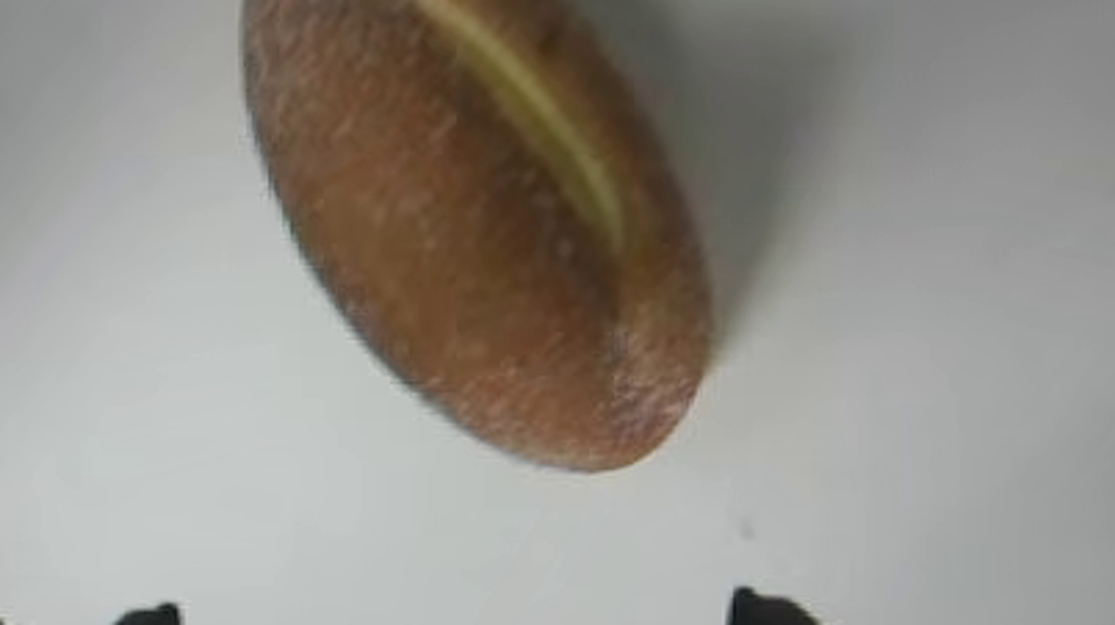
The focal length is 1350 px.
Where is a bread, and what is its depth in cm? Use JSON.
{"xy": [471, 164], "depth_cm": 20.7}
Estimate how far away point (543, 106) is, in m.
0.207
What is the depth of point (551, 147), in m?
0.209
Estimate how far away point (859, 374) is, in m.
0.277
